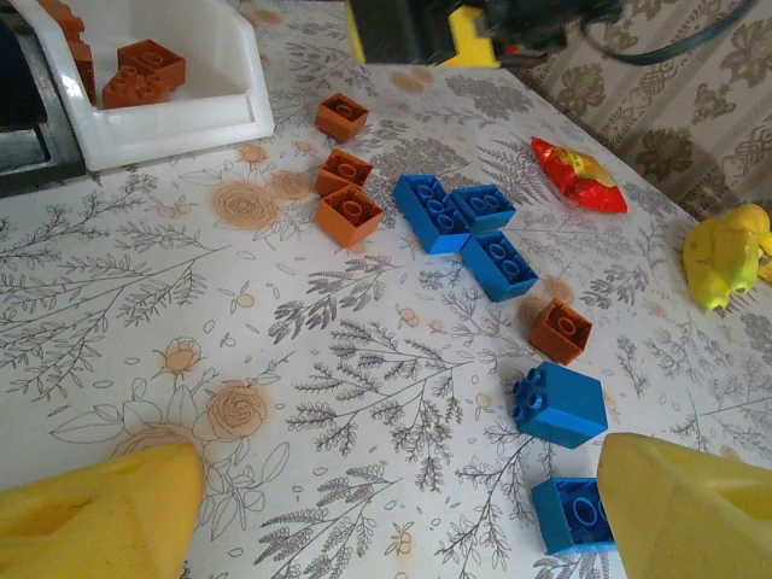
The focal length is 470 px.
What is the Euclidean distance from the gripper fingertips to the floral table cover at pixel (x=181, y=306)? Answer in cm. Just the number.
19.0
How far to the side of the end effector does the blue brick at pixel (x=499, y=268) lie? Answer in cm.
right: 7.5
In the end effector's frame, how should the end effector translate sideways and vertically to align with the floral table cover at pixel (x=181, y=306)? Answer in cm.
left: 11.2, then down: 4.3
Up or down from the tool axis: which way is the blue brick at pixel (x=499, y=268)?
down
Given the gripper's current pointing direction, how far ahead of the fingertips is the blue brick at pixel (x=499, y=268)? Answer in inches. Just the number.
9.4
